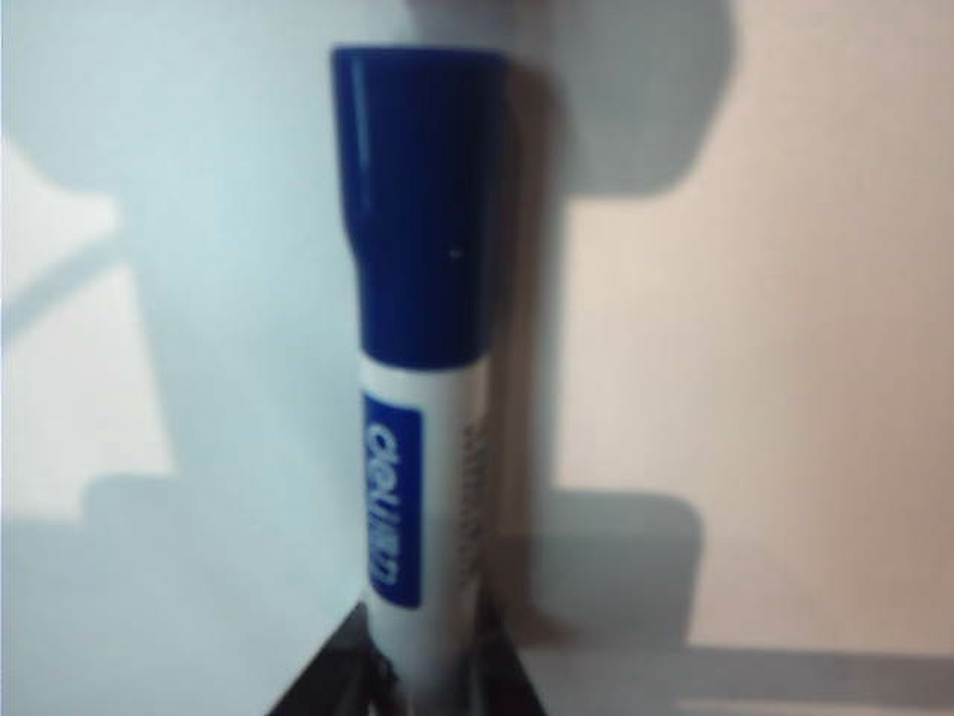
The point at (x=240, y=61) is 0.0 cm above the table.
